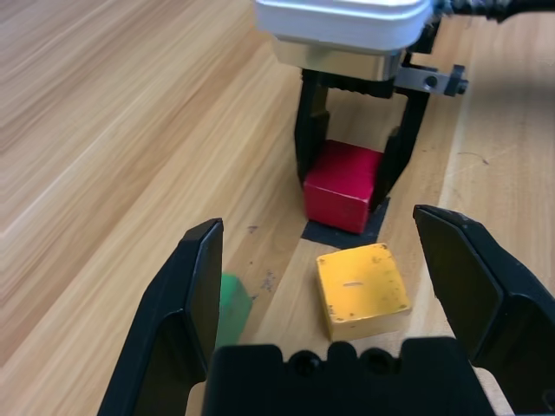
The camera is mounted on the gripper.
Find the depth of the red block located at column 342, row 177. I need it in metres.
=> 0.213 metres
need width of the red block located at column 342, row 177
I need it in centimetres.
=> 4.1 centimetres
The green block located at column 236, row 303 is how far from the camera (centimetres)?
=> 18.5 centimetres
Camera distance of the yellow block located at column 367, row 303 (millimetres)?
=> 165 millimetres
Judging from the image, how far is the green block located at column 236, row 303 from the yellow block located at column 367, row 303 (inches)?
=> 2.7 inches
